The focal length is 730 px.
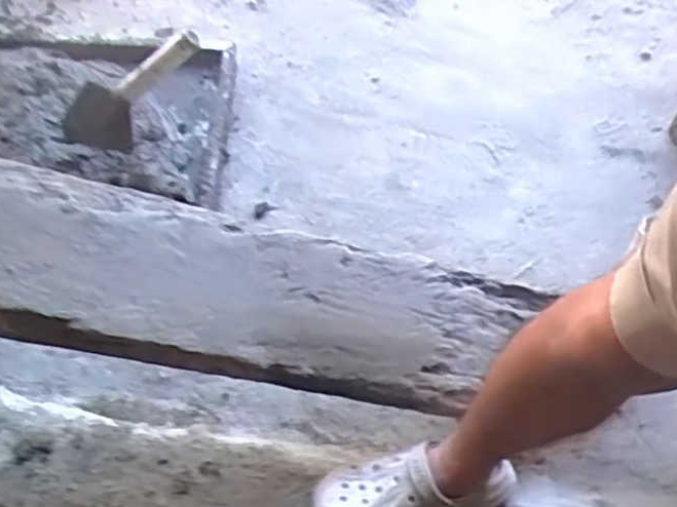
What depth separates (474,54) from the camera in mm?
1349

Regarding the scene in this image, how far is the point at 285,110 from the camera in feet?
4.261

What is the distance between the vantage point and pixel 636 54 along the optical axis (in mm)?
1363

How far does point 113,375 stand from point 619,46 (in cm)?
106.2

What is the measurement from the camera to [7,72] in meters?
1.251

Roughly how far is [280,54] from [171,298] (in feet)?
2.244

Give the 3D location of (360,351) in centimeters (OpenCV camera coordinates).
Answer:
(2.6, 11.9, 88.8)

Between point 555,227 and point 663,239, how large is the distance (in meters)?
0.660

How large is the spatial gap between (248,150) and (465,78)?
413 mm

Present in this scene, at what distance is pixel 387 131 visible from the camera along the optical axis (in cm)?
126.0

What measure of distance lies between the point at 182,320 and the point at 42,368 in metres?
0.378

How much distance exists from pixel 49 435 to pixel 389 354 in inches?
18.76

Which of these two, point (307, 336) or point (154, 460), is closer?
point (307, 336)

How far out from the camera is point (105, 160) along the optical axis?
1.170 m

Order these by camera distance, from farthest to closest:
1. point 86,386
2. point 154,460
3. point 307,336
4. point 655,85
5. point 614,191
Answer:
1. point 655,85
2. point 614,191
3. point 86,386
4. point 154,460
5. point 307,336

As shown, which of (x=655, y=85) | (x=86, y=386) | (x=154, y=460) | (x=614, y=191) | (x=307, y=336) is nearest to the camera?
(x=307, y=336)

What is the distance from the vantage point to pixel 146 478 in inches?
37.66

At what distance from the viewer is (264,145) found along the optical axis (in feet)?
4.159

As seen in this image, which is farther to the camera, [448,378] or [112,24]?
[112,24]

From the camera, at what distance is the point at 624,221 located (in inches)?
46.50

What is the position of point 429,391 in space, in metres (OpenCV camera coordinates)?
(0.113, 0.172, 0.911)

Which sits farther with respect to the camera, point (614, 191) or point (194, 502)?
point (614, 191)

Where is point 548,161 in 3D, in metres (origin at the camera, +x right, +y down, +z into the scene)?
(0.352, -0.154, 1.237)
